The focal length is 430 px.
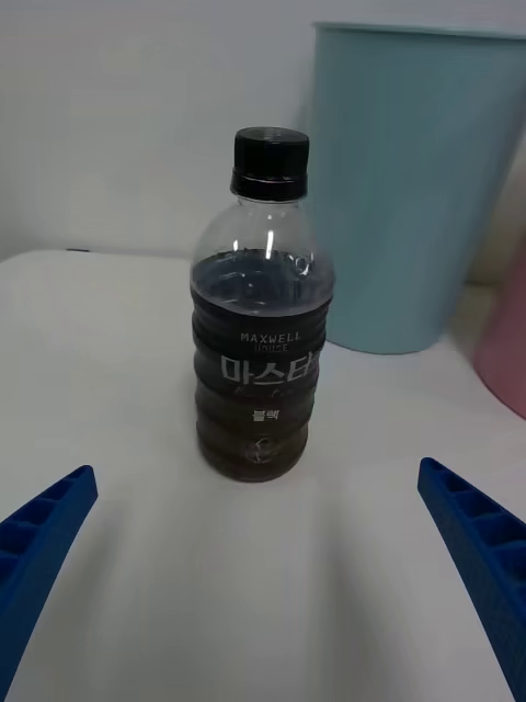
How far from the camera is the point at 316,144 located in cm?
31.0

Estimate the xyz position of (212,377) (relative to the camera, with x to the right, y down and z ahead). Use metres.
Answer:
(-0.024, 0.012, 0.213)

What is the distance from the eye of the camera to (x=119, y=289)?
429 mm

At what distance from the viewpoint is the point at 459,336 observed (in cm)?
40.2

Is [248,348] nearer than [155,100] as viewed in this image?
Yes

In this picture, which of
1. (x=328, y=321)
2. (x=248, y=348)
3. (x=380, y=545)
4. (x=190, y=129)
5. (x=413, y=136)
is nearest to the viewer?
(x=248, y=348)

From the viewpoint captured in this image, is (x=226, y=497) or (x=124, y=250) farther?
(x=124, y=250)

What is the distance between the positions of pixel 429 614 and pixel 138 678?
0.127 metres

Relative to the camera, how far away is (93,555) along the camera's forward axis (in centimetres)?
20.6

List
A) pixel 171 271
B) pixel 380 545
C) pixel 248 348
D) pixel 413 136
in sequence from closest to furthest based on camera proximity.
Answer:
1. pixel 248 348
2. pixel 380 545
3. pixel 413 136
4. pixel 171 271

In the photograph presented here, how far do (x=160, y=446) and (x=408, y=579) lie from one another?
0.156 meters

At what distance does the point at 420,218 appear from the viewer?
0.293 metres

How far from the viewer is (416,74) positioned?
242 millimetres

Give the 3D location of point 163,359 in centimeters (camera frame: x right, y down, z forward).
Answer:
(-7.8, 0.5, 34.5)

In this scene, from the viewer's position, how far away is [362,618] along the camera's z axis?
0.191m

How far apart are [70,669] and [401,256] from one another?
0.980 feet

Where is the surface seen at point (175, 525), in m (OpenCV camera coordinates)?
(-0.044, 0.089, 0.223)

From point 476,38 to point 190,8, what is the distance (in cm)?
25.1

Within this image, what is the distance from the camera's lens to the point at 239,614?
188 millimetres

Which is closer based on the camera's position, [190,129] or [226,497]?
[226,497]

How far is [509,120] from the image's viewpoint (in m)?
0.265

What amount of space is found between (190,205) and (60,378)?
0.236 meters

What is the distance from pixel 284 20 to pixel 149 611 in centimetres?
43.3
